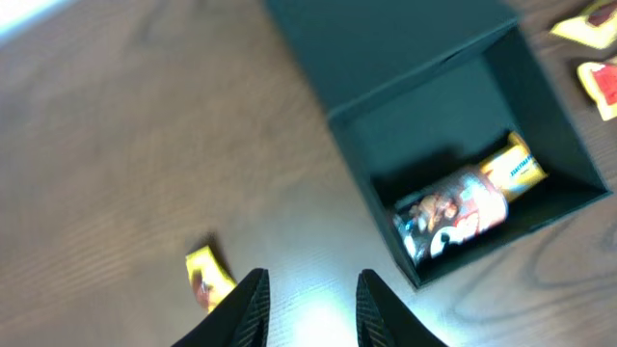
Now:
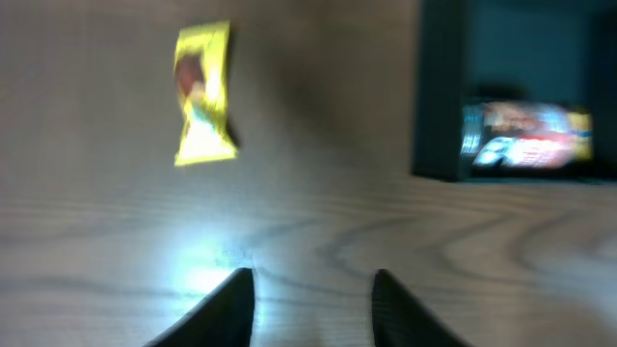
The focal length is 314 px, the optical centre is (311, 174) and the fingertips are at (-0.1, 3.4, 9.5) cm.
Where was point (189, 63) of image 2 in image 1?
[196, 280]
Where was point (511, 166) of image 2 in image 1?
[461, 241]
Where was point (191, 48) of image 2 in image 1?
[194, 269]
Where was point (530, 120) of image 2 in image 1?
[455, 202]
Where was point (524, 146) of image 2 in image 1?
[460, 227]
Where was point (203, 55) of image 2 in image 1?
[202, 273]
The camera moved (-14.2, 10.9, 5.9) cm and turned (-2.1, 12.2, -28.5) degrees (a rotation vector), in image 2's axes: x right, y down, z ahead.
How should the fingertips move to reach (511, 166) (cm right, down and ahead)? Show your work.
Same point in image 1: (461, 241)
Lens distortion: small
Corrected for the turn = (461, 241) rotated by (2.1, -12.2, 28.5) degrees = (344, 269)
Disparity in x = 344 − 511 = -167 px
Pixels from centre = 344 − 311 = 33 px
Depth = (focal length × move right − pixels from centre × move ahead) ÷ disparity = (314 × (-14.2) − 33 × 5.9) ÷ (-167) = (-4458.8 − 194.7) ÷ (-167) = -4653.5 ÷ (-167) = 27.9 cm
Right of the camera = (x − centre x) × depth ÷ focal length = (511 − 311) × 27.9 ÷ 314 = 17.8 cm
Down from the camera = (y − centre y) × depth ÷ focal length = (166 − 174) × 27.9 ÷ 314 = -0.7 cm
From the fingertips = (right, down, depth) − fingertips = (17.8, -0.7, 27.9) − (-0.1, 3.4, 9.5) = (17.9, -4.1, 18.4) cm
Between the fingers? no
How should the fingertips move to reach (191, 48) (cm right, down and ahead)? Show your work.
Same point in image 1: (194, 269)
Lens distortion: small
Corrected for the turn = (194, 269) rotated by (2.1, -12.2, 28.5) degrees = (80, 176)
Disparity in y = 176 − 48 = 128 px
Pixels from centre = 176 − 174 = 2 px
Depth = (focal length × move down − pixels from centre × move ahead) ÷ disparity = (314 × 10.9 − 2 × 5.9) ÷ 128 = (3422.6 − 11.8) ÷ 128 = 3410.8 ÷ 128 = 26.6 cm
Right of the camera = (x − centre x) × depth ÷ focal length = (191 − 311) × 26.6 ÷ 314 = -10.2 cm
Down from the camera = (y − centre y) × depth ÷ focal length = (48 − 174) × 26.6 ÷ 314 = -10.7 cm
From the fingertips = (right, down, depth) − fingertips = (-10.2, -10.7, 26.6) − (-0.1, 3.4, 9.5) = (-10.1, -14.1, 17.1) cm
Between the fingers? no
